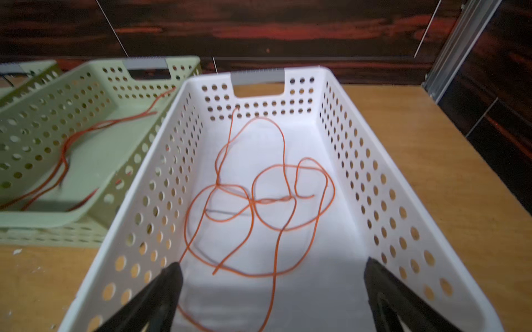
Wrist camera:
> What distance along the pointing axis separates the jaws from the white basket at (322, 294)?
Around 0.034 m forward.
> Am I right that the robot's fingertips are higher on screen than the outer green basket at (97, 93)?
No.
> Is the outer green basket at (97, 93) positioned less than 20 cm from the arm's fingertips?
no
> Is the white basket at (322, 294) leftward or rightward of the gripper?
The white basket at (322, 294)? right.
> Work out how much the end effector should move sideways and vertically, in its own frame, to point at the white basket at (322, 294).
Go 0.045 m right and 0.080 m down.
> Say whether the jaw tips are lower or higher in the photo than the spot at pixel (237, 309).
The jaw tips are higher in the photo.
